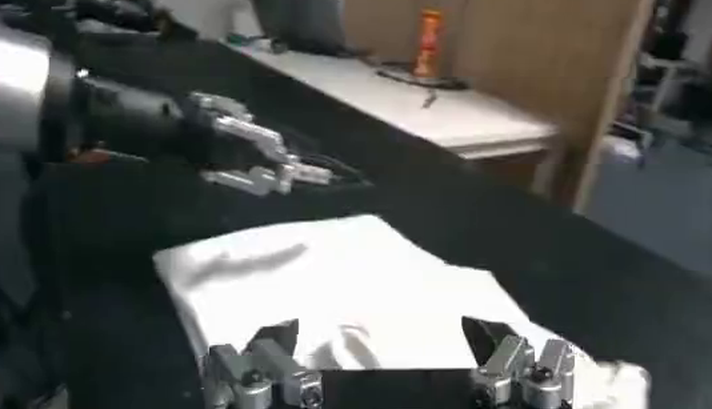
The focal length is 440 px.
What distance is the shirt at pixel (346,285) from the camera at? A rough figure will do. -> 36 cm.
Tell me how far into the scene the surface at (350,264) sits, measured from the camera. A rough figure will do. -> 38 cm.
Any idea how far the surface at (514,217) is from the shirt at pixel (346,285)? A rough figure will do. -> 31 cm.
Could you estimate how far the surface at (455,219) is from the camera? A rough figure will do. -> 55 cm.
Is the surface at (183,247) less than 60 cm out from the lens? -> Yes.
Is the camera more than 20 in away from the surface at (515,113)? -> Yes.
